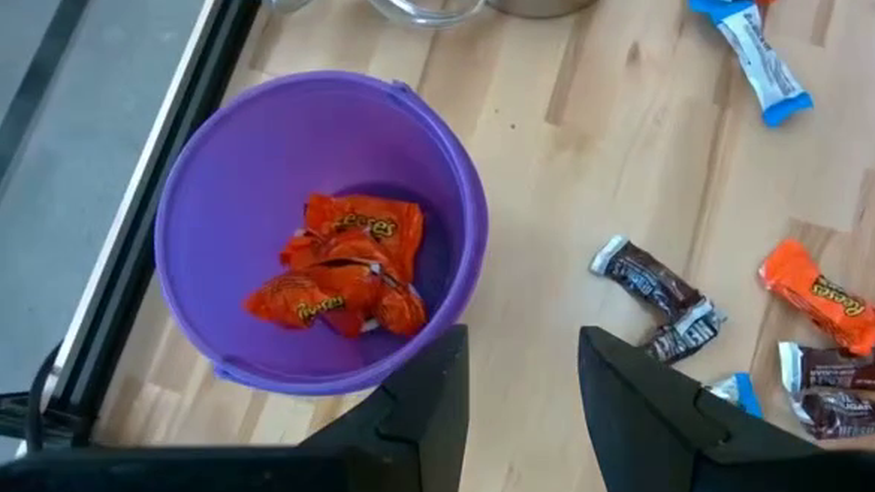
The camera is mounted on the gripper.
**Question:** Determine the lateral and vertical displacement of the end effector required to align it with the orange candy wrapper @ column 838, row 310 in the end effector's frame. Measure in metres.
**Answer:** right: 0.208 meters, down: 0.073 meters

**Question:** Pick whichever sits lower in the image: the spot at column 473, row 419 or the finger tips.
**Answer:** the spot at column 473, row 419

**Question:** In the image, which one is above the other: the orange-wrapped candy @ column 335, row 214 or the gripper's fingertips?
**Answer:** the orange-wrapped candy @ column 335, row 214

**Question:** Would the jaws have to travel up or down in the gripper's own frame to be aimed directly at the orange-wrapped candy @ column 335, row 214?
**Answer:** down

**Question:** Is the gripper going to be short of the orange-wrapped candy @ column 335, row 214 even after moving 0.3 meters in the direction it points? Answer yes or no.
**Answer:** no

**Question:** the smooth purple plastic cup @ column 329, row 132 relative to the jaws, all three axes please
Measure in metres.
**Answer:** left: 0.095 meters, up: 0.031 meters, forward: 0.181 meters

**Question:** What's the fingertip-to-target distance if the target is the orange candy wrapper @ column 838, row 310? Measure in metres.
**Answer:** 0.279 meters

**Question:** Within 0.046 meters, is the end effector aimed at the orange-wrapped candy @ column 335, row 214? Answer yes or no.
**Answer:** no

